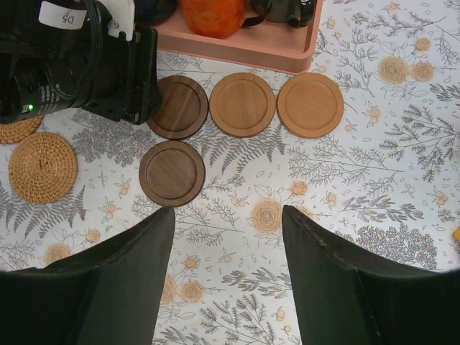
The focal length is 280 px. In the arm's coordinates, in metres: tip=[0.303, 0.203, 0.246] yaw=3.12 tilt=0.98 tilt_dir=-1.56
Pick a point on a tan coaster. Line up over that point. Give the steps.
Tan coaster: at (311, 105)
Where the gripper would land: (238, 208)
Gap right in the image ≈ 0.098 m
Gap up in the image ≈ 0.139 m
Image right, in the arm's axes = (cos(yaw), sin(yaw)) = (cos(3.12), sin(3.12)) = (-1.000, 0.022)
Image up, in the arm's axes = (-sin(yaw), cos(yaw)) = (-0.022, -1.000)
Move = gap right × image right + gap up × image up = 0.098 × (-1.000, 0.022) + 0.139 × (-0.022, -1.000) = (-0.101, -0.137) m
New position = tip + move = (0.303, 0.203) + (-0.101, -0.137) = (0.202, 0.066) m
Distance to move = √((-0.101)² + (-0.137)²) = 0.170 m
Lined up already (within 0.02 m)? 0.170 ≥ 0.02, so no
